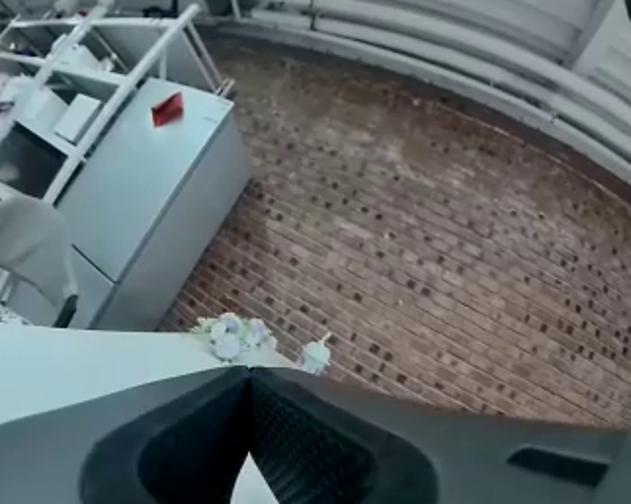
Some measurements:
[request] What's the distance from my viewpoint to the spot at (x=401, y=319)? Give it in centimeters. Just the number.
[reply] 145.8
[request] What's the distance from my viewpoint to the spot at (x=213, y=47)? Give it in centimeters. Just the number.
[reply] 192.9
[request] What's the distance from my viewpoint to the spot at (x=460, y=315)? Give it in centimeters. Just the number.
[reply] 145.1
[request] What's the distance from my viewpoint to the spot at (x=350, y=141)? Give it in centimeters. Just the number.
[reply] 167.7
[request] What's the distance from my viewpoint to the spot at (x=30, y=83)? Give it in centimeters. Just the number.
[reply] 116.5
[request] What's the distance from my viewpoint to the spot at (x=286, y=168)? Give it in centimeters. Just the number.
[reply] 165.7
